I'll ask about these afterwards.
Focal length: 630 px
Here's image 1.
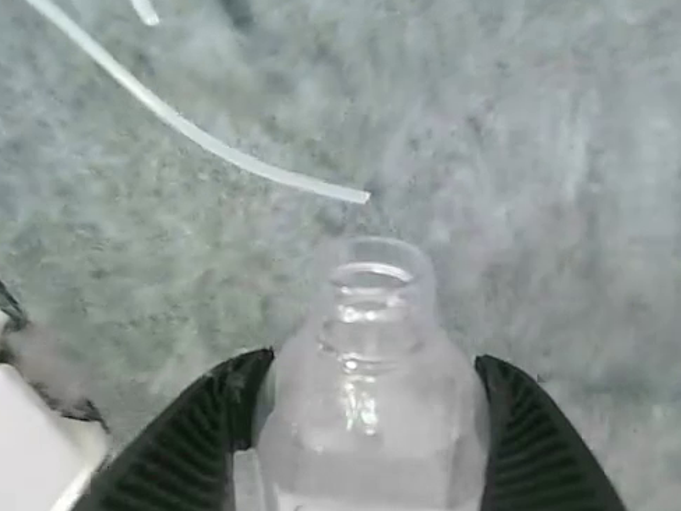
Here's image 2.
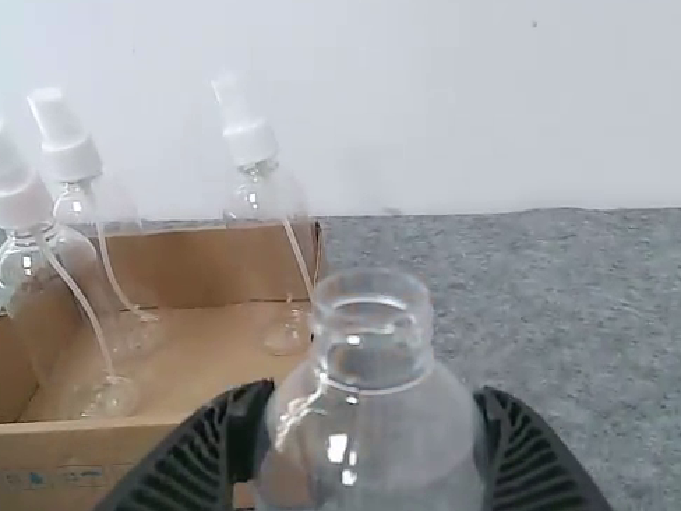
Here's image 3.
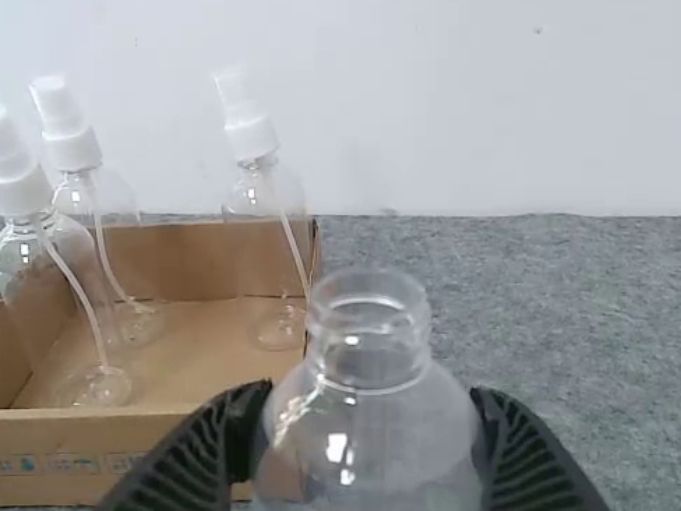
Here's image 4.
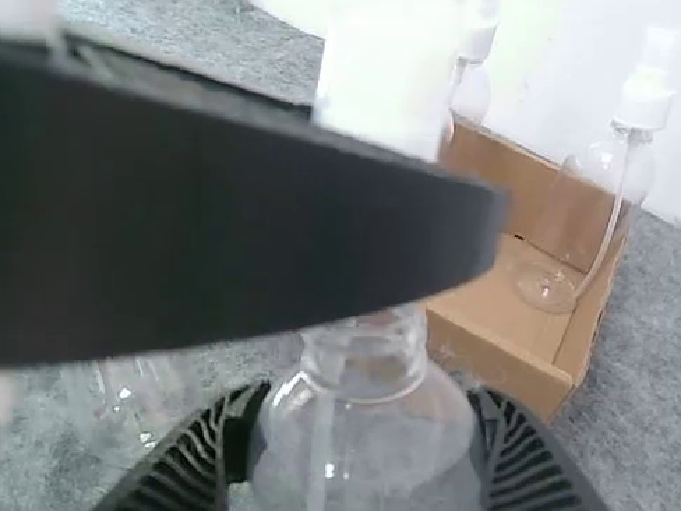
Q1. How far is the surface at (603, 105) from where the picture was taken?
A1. 0.437 metres.

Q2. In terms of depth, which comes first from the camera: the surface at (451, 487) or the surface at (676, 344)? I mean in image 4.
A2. The surface at (451, 487).

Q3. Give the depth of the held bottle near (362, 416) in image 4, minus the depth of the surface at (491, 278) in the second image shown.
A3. -0.294 metres.

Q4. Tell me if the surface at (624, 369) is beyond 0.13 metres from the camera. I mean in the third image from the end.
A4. Yes.

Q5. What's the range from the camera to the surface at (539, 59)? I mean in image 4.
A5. 0.450 metres.

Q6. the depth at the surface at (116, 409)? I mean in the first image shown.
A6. 0.212 metres.

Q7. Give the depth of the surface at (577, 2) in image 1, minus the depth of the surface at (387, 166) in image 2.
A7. -0.339 metres.

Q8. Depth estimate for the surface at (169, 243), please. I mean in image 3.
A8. 0.373 metres.

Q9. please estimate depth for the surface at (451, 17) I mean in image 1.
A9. 0.138 metres.

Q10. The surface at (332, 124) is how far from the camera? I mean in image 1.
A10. 0.154 metres.

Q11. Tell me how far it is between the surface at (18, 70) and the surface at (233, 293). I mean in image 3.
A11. 0.242 metres.

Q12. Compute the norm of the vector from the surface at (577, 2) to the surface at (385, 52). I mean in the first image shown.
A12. 0.042 metres.

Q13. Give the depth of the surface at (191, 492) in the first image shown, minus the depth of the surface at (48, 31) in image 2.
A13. -0.357 metres.

